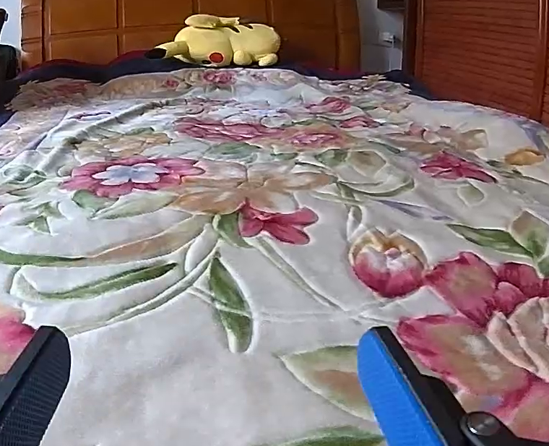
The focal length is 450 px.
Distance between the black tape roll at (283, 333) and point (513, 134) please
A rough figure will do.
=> Black tape roll not found
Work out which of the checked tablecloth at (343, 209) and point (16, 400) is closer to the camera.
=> No checked tablecloth in this image
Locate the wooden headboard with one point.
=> (188, 2)
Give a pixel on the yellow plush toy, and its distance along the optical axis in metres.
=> (225, 42), 1.5 meters
